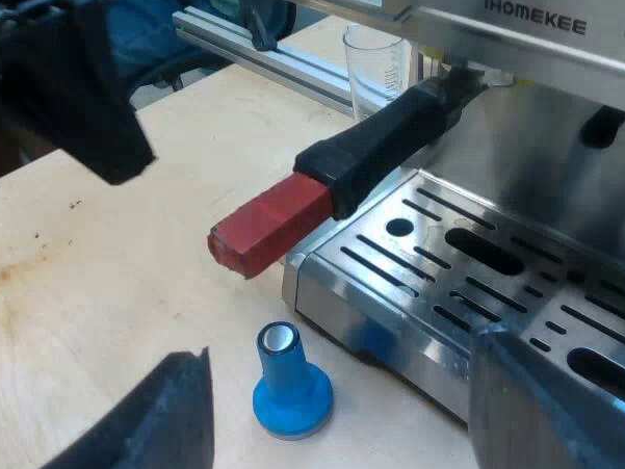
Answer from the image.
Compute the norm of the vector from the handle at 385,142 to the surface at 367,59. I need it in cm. 22.9
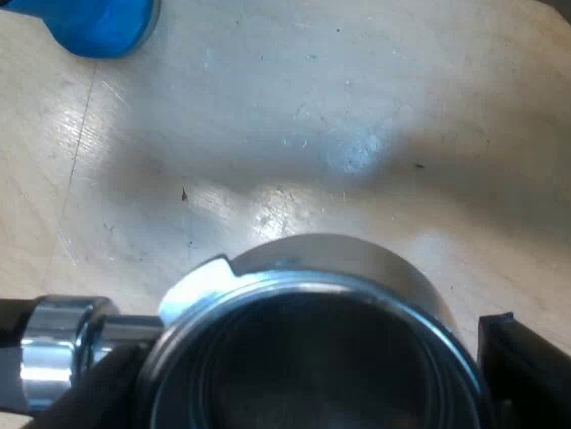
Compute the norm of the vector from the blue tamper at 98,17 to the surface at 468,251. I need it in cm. 16.7
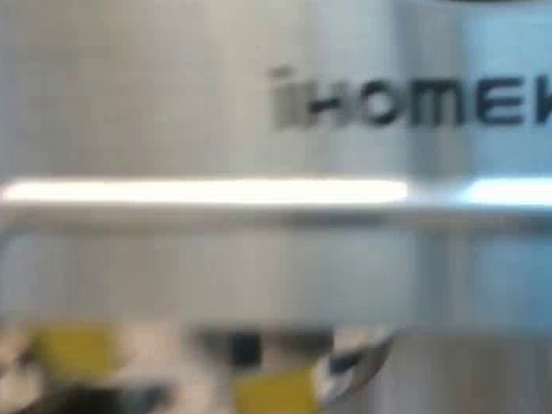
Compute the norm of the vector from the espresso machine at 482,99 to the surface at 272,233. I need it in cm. 2.5
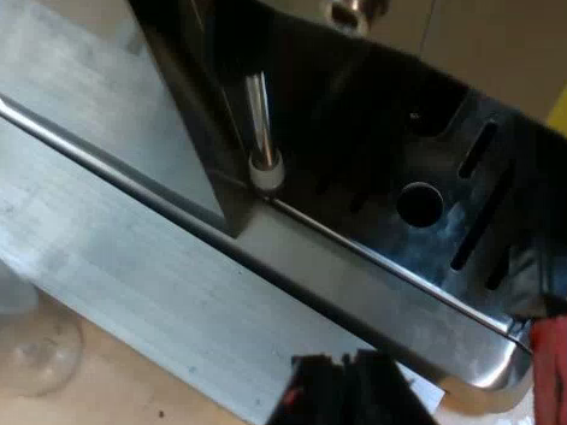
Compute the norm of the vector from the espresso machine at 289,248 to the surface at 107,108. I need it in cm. 8.9
